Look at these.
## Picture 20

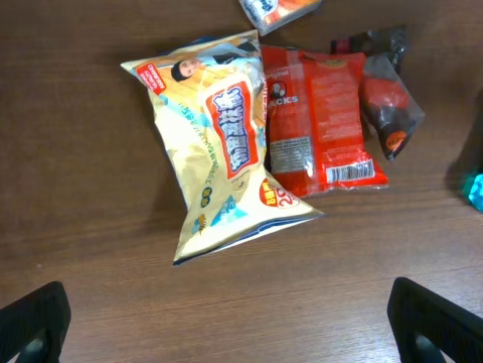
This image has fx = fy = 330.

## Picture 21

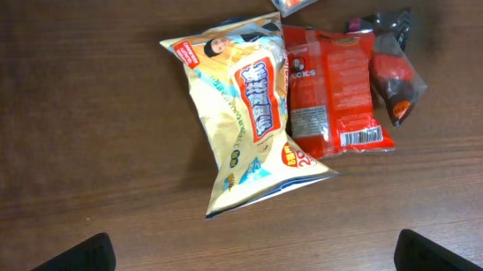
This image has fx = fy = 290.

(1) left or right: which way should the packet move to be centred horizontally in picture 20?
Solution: left
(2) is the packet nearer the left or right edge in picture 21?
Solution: right
